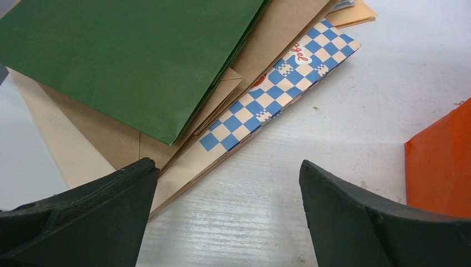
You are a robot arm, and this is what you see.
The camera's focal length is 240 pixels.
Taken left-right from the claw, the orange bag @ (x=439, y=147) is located 14 cm to the right.
